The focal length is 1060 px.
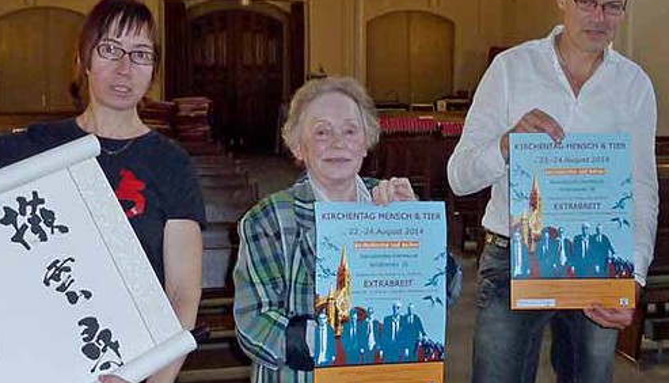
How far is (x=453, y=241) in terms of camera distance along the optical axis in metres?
10.1

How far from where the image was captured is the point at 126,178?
222cm

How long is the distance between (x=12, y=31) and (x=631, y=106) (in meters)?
19.9

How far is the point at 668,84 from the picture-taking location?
15015 mm

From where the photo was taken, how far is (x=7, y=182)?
2.01m

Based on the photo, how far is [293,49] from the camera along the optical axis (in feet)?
72.3

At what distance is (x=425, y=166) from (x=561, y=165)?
8953mm

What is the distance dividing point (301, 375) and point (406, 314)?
0.27 metres

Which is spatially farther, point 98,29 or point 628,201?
point 628,201

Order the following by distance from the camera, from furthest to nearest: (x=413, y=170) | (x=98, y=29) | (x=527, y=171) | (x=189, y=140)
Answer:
(x=189, y=140) > (x=413, y=170) > (x=527, y=171) > (x=98, y=29)

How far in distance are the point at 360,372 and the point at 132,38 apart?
859mm

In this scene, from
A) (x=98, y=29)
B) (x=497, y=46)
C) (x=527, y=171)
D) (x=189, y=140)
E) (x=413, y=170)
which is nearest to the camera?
(x=98, y=29)

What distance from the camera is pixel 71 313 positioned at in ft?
6.69

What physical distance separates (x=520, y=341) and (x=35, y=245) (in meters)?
1.40

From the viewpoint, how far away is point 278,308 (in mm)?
2376

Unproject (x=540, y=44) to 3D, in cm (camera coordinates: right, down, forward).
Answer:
(57, -41, 291)

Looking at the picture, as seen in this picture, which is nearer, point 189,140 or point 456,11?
point 189,140

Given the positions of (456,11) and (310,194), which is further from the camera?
(456,11)

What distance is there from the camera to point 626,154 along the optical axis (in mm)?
2715

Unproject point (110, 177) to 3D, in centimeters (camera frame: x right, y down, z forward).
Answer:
(-46, -3, 222)

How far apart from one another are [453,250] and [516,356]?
286 inches

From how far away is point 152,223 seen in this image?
2234 millimetres

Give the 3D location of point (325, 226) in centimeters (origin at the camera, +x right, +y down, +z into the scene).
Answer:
(-2, 7, 229)
